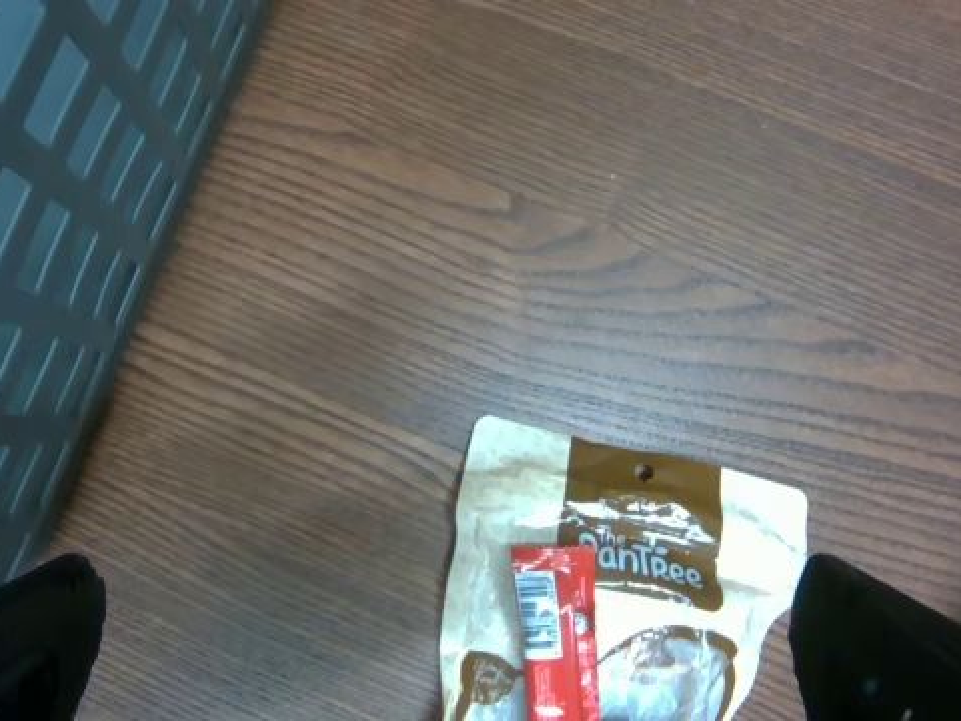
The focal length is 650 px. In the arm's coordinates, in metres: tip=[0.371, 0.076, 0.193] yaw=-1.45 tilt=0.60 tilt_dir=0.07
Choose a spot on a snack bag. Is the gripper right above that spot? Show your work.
Snack bag: at (689, 527)
Going straight down, the gripper lands at: (417, 502)
Gap right in the picture ≈ 0.117 m
Gap up in the picture ≈ -0.008 m
Picture right, in the arm's axes = (cos(yaw), sin(yaw)) = (cos(-1.45), sin(-1.45)) = (0.121, -0.993)
Picture up, in the arm's axes = (-sin(yaw), cos(yaw)) = (0.993, 0.121)
Move = gap right × picture right + gap up × picture up = 0.117 × (0.121, -0.993) + (-0.008) × (0.993, 0.121) = (0.006, -0.117) m
Target = tip + move = (0.371, 0.076) + (0.006, -0.117) = (0.377, -0.041) m
Distance to move = √(0.006² + (-0.117)²) = 0.117 m
Lined up (within 0.02 m)? 0.117 ≥ 0.02, so no
